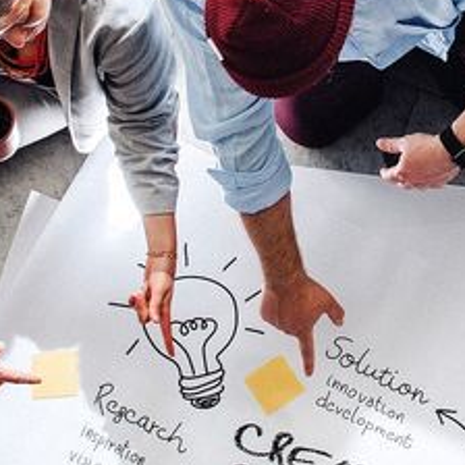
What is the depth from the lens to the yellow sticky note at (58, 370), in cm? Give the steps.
Edges: (55, 349), (55, 399)
Actual span across the view ≈ 8.2 cm
Span in pixels = 399 − 349 = 50 px
Focal length ≈ 1630 px
Distance = focal length × actual span ÷ span in pixels = 1630 × 8.2 ÷ 50 = 267.3 cm
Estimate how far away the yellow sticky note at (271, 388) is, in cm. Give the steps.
Edges: (253, 400), (295, 371)
Actual span across the view ≈ 8.1 cm
Span in pixels = √((295 − 253)² + (400 − 371)²) = 51 px
Distance = focal length × actual span ÷ span in pixels = 1630 × 8.1 ÷ 51 = 258.9 cm
